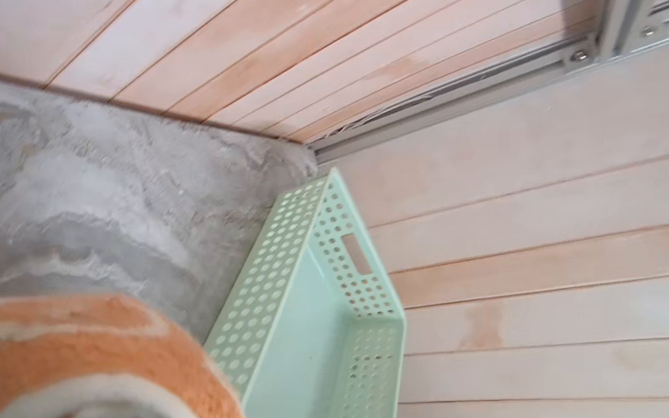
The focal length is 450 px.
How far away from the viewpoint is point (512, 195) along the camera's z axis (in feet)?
2.235

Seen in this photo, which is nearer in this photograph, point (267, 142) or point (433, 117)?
point (267, 142)

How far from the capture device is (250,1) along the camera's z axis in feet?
1.073

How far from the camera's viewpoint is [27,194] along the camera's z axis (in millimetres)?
272

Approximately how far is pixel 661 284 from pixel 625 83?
226 mm

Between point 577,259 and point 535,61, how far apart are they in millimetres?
240

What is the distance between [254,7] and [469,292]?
0.513 meters

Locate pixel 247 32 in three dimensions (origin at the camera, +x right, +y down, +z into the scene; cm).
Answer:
(-7.4, -13.4, 36.5)

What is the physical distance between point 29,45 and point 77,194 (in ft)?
0.338

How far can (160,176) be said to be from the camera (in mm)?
395

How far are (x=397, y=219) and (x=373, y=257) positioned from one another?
135 millimetres

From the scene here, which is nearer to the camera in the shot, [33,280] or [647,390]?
[33,280]

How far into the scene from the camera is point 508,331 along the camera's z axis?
0.690m

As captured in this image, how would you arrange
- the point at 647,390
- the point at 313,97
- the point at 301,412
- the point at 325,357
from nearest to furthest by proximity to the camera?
the point at 301,412 → the point at 313,97 → the point at 325,357 → the point at 647,390

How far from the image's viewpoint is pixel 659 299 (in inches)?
24.95

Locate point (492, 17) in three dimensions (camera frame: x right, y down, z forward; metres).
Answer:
(0.148, -0.180, 0.512)

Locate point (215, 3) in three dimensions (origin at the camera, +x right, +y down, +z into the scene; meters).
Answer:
(-0.086, -0.135, 0.310)

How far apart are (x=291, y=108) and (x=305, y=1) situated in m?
0.220

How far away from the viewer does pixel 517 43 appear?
60.8cm

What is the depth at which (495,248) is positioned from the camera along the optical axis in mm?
692

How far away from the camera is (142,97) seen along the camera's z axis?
0.395m

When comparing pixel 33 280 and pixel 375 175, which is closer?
pixel 33 280

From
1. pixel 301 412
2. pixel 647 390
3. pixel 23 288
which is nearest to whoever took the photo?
pixel 23 288
